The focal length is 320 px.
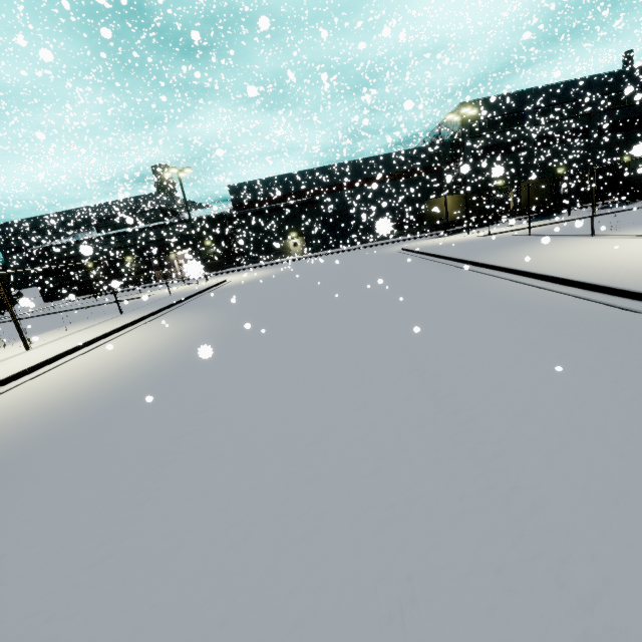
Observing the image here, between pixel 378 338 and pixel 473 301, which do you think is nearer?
pixel 378 338

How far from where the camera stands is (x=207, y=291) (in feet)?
75.8

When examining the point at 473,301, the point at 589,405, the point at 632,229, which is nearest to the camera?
the point at 589,405

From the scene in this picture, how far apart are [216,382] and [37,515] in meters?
3.19

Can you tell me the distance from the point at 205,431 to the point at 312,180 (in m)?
44.0

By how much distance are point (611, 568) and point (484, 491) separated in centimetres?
89

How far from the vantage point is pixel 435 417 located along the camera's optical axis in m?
4.04

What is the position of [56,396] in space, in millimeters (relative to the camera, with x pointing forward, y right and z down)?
(7410, -6102, 1748)

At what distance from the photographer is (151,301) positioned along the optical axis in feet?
70.3

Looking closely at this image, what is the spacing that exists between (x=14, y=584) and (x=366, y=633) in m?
3.12

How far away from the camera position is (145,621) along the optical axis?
2.33 m

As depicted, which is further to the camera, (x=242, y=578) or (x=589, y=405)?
(x=589, y=405)

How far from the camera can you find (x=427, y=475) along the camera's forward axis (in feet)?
10.4

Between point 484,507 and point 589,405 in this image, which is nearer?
point 484,507

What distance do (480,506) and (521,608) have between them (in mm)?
775

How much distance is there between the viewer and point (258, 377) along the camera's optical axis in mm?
6344

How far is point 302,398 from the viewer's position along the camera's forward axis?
16.9 feet

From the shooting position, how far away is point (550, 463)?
3.04 metres

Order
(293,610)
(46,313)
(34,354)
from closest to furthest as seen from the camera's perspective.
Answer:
(293,610)
(34,354)
(46,313)

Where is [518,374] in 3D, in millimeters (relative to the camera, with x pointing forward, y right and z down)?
(4691, 2881, 784)

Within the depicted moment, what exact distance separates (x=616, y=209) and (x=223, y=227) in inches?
1667

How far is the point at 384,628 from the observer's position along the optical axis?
203cm

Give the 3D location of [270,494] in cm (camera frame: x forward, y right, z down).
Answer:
(332, -52, 179)
